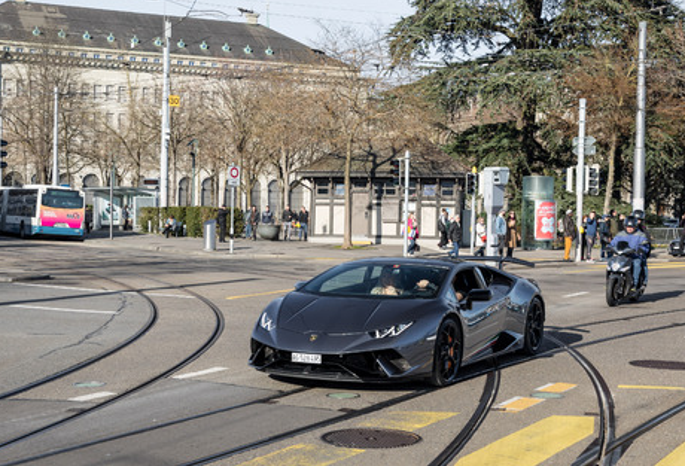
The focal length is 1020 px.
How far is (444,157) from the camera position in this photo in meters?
49.7

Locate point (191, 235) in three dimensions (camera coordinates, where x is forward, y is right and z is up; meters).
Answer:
(52.40, -7.76, -0.15)

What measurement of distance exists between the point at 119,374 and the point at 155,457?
3973 millimetres

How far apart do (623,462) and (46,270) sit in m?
22.1

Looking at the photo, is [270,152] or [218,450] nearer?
[218,450]

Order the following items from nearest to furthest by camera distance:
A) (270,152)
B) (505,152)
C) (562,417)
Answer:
(562,417) → (505,152) → (270,152)

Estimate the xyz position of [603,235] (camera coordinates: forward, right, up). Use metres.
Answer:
(36.45, 9.26, -0.11)

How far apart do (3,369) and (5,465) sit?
4.49 metres

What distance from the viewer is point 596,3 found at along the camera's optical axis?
140 feet

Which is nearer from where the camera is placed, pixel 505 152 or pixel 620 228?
pixel 620 228

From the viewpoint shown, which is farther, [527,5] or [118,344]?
[527,5]

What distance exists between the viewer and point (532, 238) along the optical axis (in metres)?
43.4

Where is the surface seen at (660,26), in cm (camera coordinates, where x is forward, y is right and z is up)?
(4385, 1346, 876)

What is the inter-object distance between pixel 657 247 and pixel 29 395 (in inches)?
1671

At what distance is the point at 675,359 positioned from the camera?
39.5 ft

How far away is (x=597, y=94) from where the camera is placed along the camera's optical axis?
154 ft

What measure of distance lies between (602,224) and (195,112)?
38821 millimetres

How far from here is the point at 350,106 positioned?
44.4 metres

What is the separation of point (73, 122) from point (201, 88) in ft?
30.5

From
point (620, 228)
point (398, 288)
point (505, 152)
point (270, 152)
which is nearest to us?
point (398, 288)

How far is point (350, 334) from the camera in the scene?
947 centimetres

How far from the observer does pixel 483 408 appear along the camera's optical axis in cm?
875

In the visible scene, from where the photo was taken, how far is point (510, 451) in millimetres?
7032
